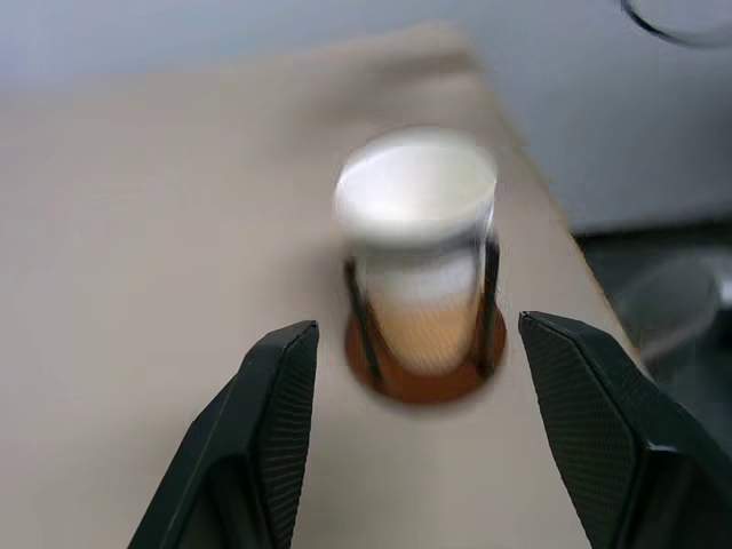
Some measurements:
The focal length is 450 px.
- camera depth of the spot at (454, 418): 9.5 inches
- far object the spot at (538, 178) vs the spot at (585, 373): The spot at (538, 178)
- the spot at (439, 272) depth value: 7.8 inches
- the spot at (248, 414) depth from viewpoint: 2.6 inches
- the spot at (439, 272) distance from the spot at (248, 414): 5.6 inches
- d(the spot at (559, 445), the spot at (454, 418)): 6.5 inches
